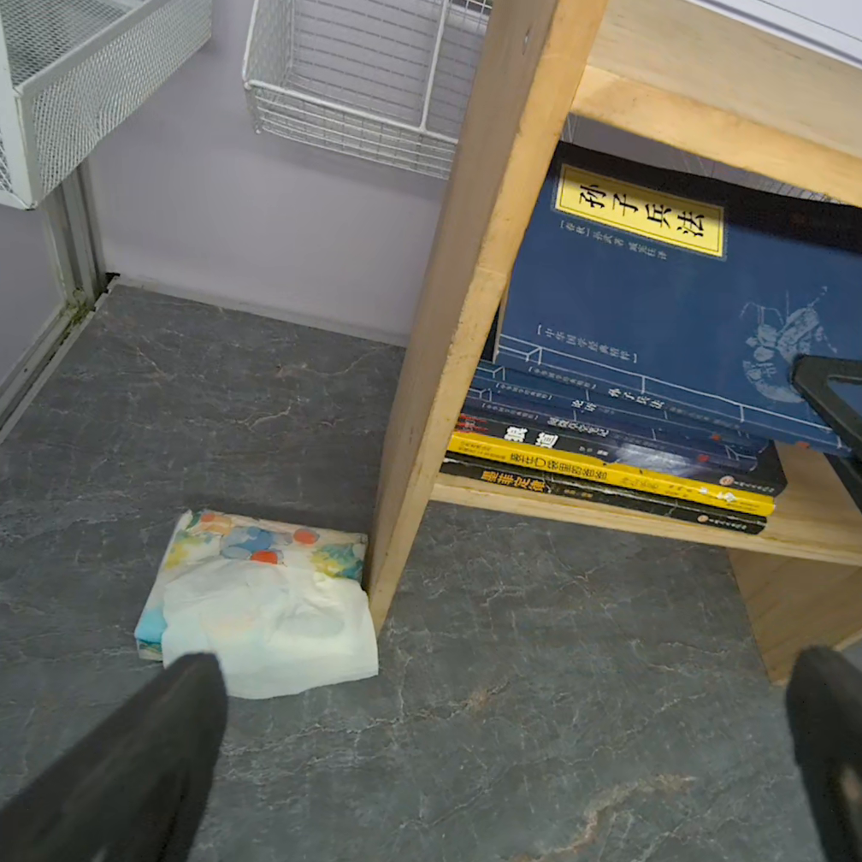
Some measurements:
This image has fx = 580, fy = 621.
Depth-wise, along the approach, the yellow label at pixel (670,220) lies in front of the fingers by 25 cm.
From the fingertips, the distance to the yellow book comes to 22 cm.
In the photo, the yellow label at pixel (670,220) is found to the right of the gripper.
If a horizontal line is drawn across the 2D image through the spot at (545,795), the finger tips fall above it.
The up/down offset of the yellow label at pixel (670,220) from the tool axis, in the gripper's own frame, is 1 cm up.
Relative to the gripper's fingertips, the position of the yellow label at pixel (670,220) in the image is higher.
